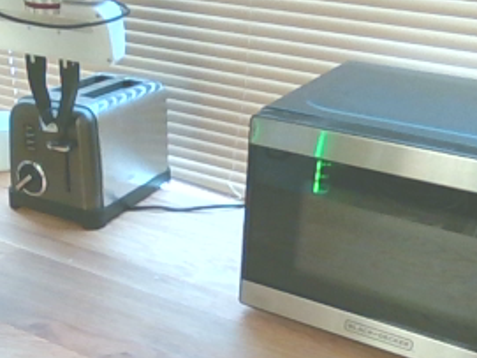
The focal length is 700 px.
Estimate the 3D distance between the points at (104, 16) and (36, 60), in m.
0.134
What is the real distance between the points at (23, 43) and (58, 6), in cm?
7.9
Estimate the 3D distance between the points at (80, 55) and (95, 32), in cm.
3.9
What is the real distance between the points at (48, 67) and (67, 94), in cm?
4.9
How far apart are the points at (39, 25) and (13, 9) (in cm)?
4.3
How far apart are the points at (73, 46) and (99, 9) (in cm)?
6.7
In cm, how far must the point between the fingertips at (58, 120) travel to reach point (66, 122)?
2.2
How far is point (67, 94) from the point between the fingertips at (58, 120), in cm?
5.1
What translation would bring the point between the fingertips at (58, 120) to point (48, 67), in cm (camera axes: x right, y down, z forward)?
-1.0, -6.5, -2.8
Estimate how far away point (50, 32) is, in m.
0.882
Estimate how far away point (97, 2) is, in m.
0.831
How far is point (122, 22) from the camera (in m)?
0.862
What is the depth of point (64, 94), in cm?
92.6
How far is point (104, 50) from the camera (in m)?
0.861
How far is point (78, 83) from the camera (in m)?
0.926
